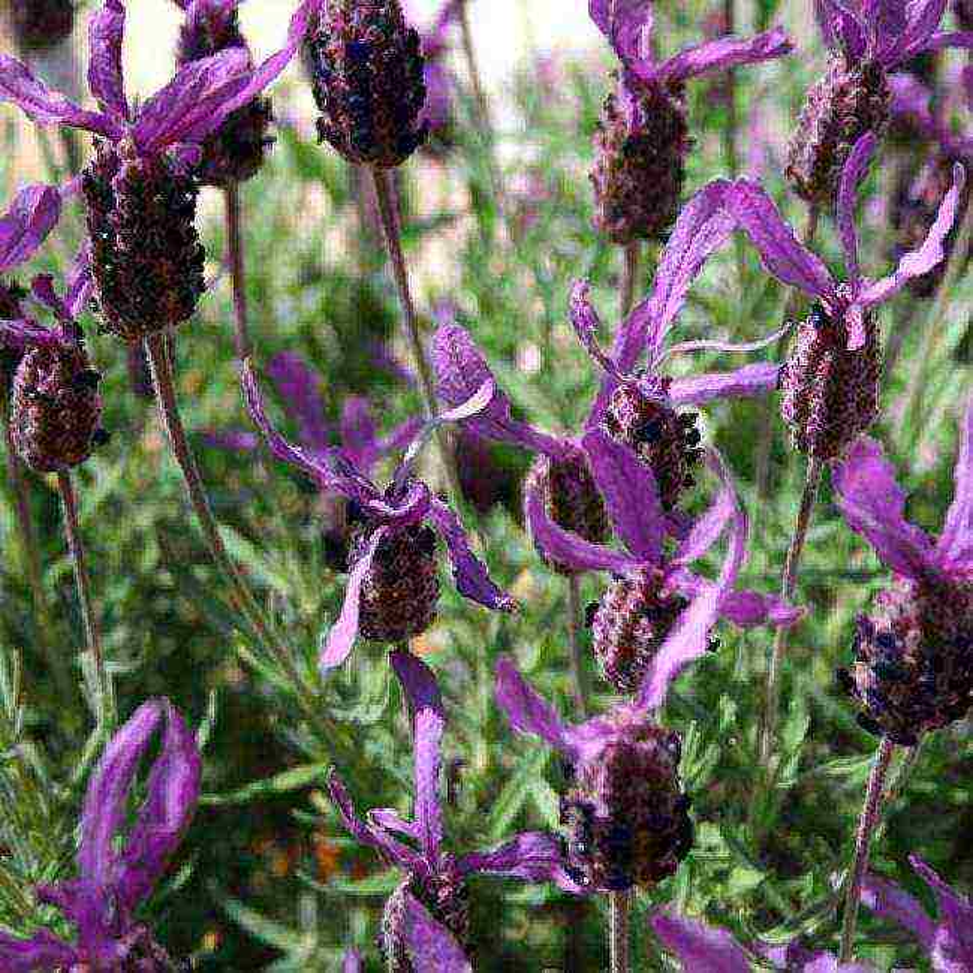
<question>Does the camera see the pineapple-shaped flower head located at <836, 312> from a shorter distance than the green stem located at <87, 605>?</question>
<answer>yes</answer>
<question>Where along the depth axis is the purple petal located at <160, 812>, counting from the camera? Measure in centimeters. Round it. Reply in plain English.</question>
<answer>The distance between the lens and the purple petal located at <160, 812> is 27 cm.</answer>
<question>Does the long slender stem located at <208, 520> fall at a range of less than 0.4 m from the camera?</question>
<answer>yes</answer>
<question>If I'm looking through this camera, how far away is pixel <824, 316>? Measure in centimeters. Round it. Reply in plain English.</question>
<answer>From where the picture was taken, pixel <824, 316> is about 28 cm away.</answer>
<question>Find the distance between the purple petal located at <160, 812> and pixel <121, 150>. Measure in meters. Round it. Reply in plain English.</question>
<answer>The distance of the purple petal located at <160, 812> from pixel <121, 150> is about 0.08 m.</answer>
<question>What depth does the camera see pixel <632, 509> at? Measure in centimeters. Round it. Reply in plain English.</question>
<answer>Pixel <632, 509> is at a depth of 26 cm.</answer>
